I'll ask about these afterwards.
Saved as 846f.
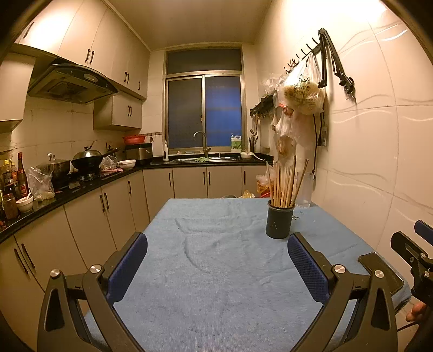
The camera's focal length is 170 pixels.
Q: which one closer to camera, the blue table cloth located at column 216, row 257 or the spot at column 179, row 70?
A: the blue table cloth located at column 216, row 257
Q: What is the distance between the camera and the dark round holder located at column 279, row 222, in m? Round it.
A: 0.4m
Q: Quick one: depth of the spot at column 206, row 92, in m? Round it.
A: 2.1m
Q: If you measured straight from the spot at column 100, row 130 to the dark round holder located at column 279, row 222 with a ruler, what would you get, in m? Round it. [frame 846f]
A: 2.0m
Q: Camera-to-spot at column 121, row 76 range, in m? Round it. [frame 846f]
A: 1.3m
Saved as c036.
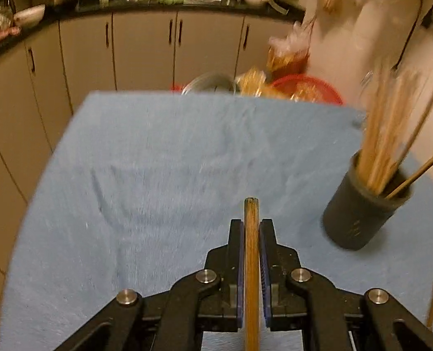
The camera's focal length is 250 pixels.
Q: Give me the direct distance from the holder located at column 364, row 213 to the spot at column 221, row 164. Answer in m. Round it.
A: 0.2m
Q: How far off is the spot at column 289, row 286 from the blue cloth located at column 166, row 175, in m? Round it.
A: 0.3m
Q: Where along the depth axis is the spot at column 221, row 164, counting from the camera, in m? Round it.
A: 0.4m
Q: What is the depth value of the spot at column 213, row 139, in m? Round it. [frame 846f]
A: 2.3m
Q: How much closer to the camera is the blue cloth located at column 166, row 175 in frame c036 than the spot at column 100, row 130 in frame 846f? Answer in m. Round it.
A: 1.2m
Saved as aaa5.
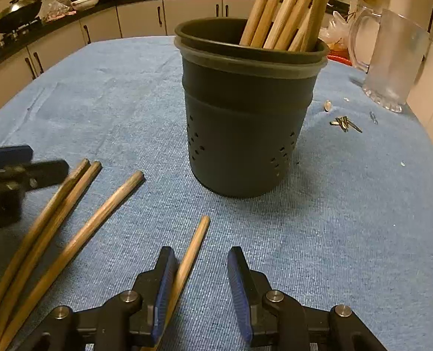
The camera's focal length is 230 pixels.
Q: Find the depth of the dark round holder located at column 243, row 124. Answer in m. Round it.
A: 0.1m
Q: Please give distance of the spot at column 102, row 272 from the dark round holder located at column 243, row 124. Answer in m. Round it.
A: 0.1m
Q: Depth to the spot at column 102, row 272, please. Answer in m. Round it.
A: 0.1m
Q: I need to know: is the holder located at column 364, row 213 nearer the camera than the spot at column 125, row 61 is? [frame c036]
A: yes
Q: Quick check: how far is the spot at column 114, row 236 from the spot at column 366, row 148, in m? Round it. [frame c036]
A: 0.3m
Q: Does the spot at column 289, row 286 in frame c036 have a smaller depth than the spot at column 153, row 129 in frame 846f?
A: yes
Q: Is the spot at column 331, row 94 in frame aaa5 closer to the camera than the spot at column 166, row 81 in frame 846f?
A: yes
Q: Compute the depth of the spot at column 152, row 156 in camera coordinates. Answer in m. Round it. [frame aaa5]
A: 0.2m
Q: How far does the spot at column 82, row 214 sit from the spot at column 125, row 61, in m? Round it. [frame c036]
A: 1.3m
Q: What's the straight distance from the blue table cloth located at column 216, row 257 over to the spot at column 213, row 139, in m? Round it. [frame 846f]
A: 2.0m
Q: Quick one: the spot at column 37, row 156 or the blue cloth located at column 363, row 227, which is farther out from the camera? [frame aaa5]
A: the spot at column 37, row 156
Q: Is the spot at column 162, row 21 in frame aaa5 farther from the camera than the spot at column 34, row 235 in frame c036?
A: yes
